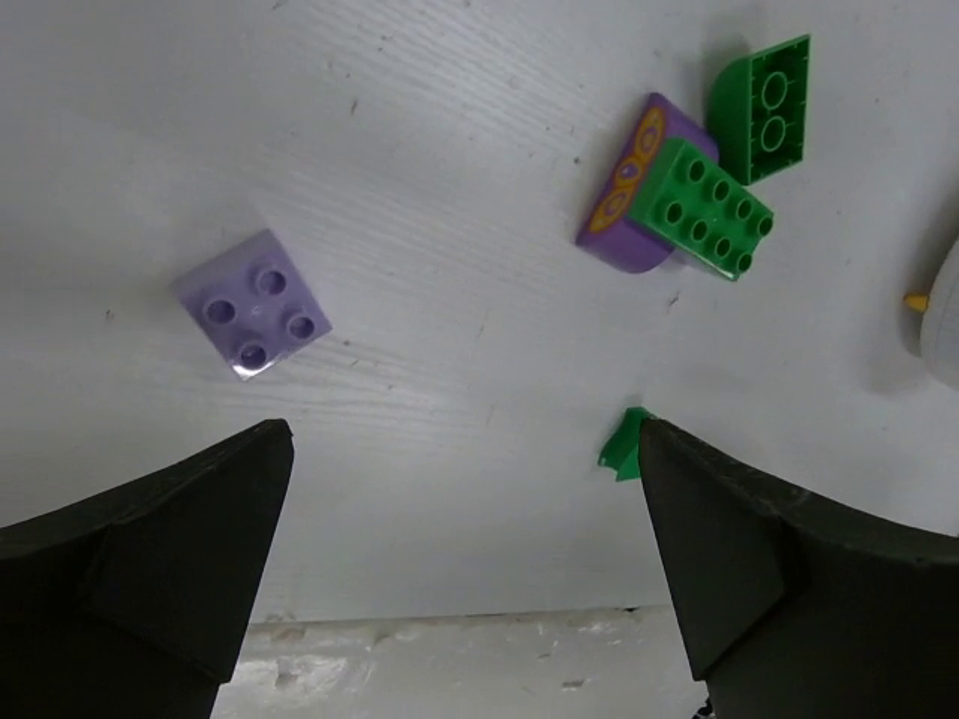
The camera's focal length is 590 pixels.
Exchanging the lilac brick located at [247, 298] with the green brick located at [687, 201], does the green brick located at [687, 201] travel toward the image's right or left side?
Left.
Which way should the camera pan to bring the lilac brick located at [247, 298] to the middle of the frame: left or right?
Left.
